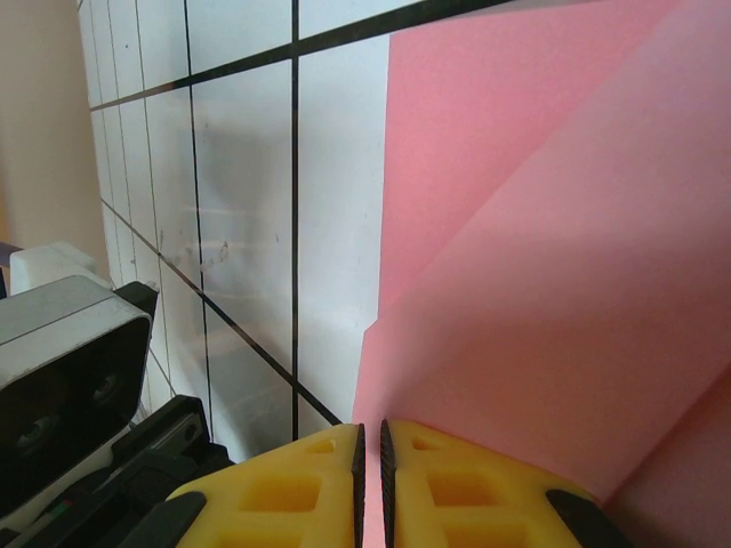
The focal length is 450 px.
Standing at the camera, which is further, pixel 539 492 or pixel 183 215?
pixel 183 215

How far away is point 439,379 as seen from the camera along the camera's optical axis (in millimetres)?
83

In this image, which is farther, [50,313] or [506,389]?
[50,313]

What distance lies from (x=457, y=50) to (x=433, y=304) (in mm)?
44

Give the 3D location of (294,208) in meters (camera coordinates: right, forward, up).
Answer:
(-0.021, 0.132, 0.021)

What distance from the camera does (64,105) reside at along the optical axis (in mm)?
520

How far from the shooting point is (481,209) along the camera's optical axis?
73mm

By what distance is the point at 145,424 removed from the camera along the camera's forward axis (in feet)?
0.539

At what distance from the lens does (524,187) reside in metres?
0.066

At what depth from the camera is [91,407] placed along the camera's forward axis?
4.51 inches

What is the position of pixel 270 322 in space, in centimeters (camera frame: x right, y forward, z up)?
(-3.3, 15.8, -1.5)

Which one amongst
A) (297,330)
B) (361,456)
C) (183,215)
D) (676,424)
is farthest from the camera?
(183,215)

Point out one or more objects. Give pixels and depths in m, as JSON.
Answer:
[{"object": "paper", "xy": [548, 285], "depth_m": 0.064}]

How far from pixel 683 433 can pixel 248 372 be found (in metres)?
0.158

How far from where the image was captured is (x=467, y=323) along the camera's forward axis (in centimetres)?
7.7

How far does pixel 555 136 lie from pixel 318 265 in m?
0.076

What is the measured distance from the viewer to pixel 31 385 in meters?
0.091

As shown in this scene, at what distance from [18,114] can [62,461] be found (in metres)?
0.550
